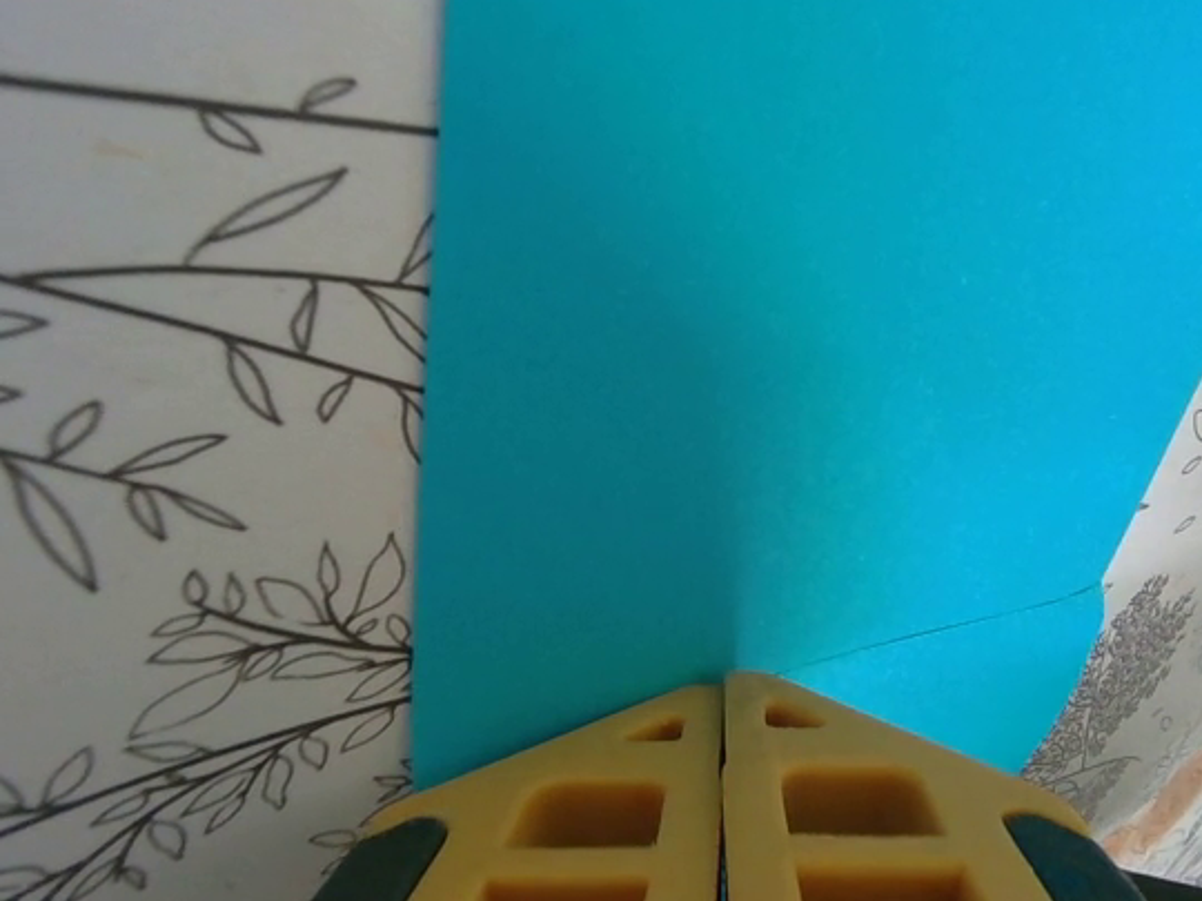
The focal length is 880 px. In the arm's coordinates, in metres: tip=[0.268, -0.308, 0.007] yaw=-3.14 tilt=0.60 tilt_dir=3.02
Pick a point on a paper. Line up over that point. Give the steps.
Paper: at (891, 303)
Where the gripper would land: (715, 714)
Error right in the picture ≈ 0.021 m
Error up in the picture ≈ 0.043 m
Picture right, in the arm's axes = (cos(yaw), sin(yaw)) = (cos(-3.14), sin(-3.14)) = (-1.000, -0.002)
Picture up, in the arm's axes = (-sin(yaw), cos(yaw)) = (0.002, -1.000)
Move = error right × picture right + error up × picture up = 0.021 × (-1.000, -0.002) + 0.043 × (0.002, -1.000) = (-0.021, -0.043) m
Goal = tip + move = (0.268, -0.308) + (-0.021, -0.043) = (0.247, -0.351) m
Distance to move = √((-0.021)² + (-0.043)²) = 0.048 m
Lined up before moving (within 0.02 m)? 0.048 ≥ 0.02, so no
